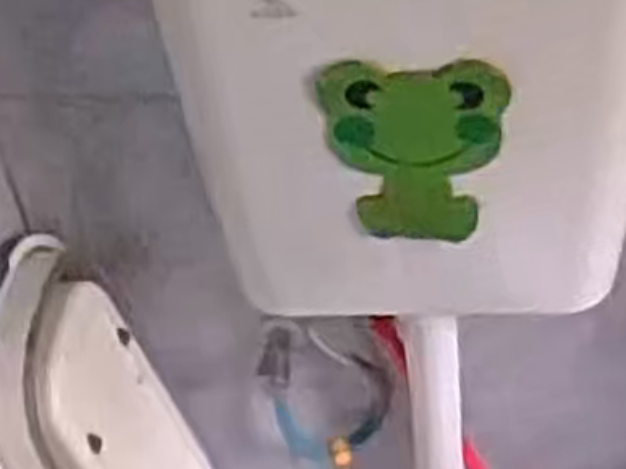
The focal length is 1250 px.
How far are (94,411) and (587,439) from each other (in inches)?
25.11

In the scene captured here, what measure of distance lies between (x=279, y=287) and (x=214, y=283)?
0.713 feet

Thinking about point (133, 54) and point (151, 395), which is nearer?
point (133, 54)

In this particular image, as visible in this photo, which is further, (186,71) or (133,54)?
(133,54)

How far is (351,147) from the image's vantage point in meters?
0.895

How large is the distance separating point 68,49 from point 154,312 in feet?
0.962

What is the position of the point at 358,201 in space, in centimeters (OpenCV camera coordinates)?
(3.4, -2.5, 93.5)

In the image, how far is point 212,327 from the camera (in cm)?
127.7

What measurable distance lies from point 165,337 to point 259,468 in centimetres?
21.9

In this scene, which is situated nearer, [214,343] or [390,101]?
[390,101]

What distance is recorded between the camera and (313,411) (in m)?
1.310

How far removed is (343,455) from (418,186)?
52.2 cm

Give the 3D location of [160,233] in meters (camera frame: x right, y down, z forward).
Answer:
(-0.143, -0.001, 1.192)

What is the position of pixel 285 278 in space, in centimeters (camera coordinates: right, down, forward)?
(-2.2, 3.7, 103.3)

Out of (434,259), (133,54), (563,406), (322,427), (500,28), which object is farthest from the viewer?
(563,406)

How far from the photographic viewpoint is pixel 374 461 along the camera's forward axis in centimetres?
135.4

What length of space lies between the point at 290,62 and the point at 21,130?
327mm

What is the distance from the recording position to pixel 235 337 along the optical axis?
4.238ft

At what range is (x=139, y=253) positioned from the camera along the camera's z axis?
1193 mm

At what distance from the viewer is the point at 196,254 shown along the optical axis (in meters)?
1.221

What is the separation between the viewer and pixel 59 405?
3.490 ft

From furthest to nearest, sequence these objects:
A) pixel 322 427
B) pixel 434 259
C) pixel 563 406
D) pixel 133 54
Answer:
pixel 563 406
pixel 322 427
pixel 133 54
pixel 434 259

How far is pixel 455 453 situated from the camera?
4.087ft
